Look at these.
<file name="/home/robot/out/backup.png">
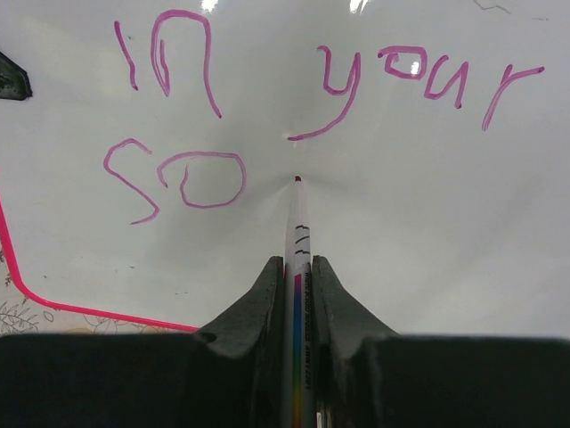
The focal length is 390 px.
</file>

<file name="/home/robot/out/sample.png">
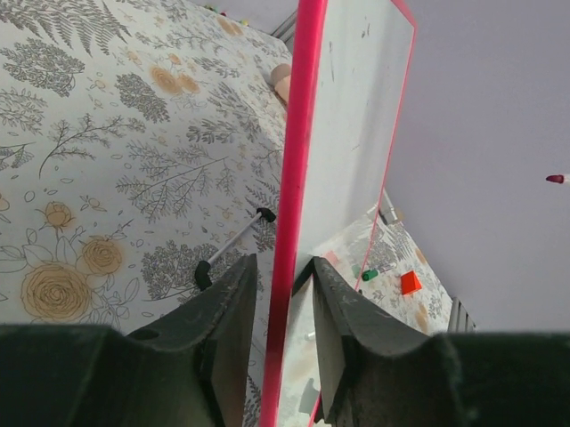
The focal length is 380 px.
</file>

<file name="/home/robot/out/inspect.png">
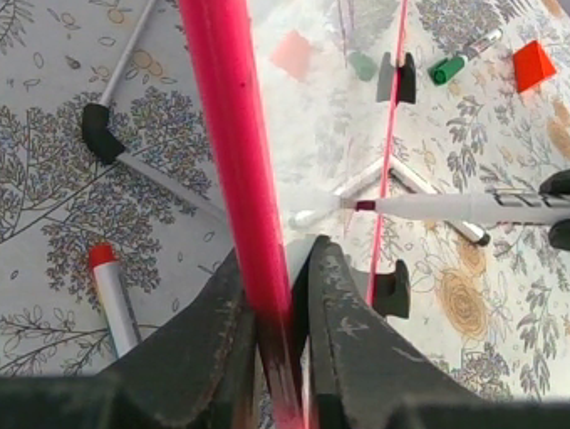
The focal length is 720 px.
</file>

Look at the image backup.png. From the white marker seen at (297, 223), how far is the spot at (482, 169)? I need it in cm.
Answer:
10.5 centimetres.
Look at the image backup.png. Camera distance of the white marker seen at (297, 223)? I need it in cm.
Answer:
15.8 centimetres.
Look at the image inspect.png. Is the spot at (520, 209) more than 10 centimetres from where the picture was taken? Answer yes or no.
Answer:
Yes.
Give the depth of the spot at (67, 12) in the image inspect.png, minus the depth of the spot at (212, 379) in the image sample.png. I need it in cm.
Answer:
25.0 centimetres.
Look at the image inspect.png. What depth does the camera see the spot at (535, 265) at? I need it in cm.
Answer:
48.6 centimetres.
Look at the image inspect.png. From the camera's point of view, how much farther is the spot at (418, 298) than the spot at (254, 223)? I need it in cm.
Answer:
29.9 centimetres.
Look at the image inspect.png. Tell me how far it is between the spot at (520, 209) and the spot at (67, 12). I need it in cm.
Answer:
21.2 centimetres.
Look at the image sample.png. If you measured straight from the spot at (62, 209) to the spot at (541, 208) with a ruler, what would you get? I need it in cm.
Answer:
83.6 centimetres.
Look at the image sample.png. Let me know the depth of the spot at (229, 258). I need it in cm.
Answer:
36.1 centimetres.
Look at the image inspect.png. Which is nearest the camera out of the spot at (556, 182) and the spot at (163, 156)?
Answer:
The spot at (556, 182).
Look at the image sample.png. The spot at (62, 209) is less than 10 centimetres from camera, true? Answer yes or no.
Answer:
No.
